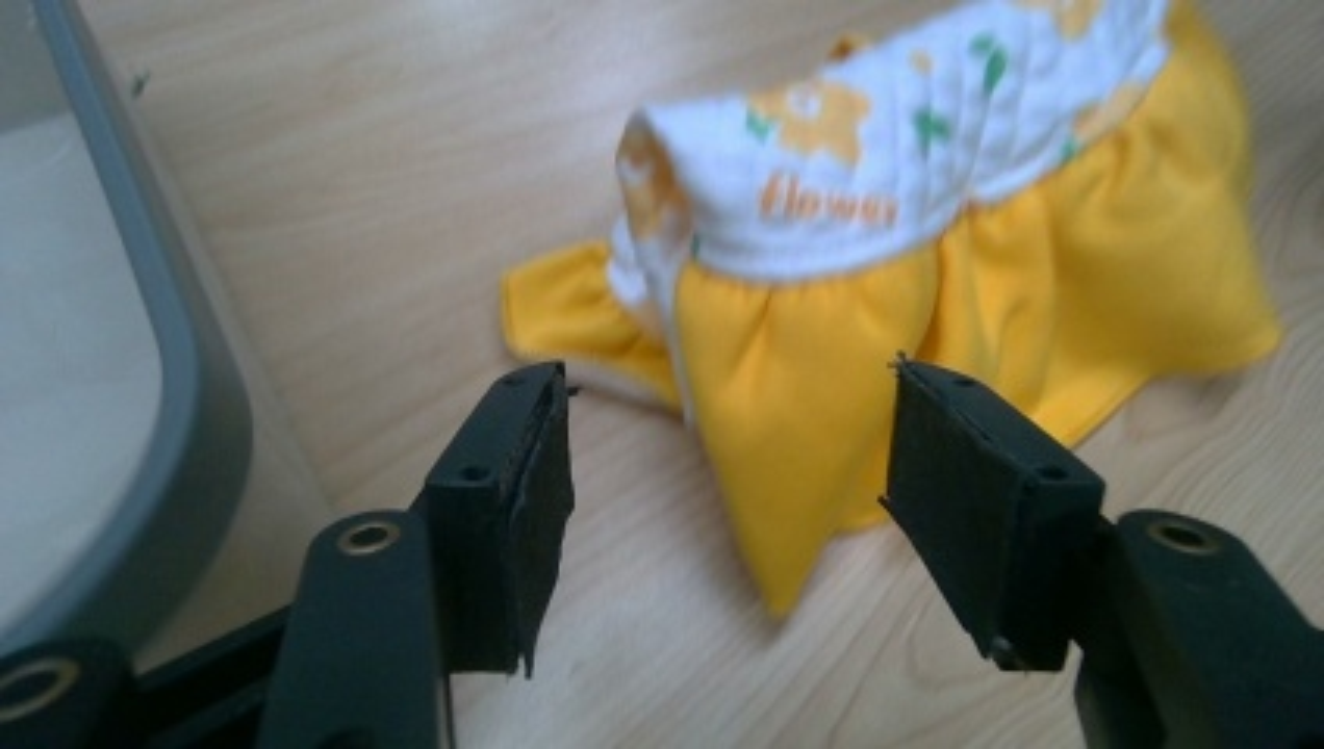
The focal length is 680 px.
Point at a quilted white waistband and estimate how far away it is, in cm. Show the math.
Location: (919, 141)
Edge pixels: (869, 48), (931, 238)
Size in pixels = sqrt((931 - 869)^2 + (238 - 48)^2) = 200 px
True size: about 4.9 cm
Distance = focal length * true size / size in pixels = 680 * 4.9 / 200 = 16.7 cm
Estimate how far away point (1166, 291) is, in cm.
17.9
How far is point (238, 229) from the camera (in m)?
0.224
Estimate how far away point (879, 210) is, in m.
0.149
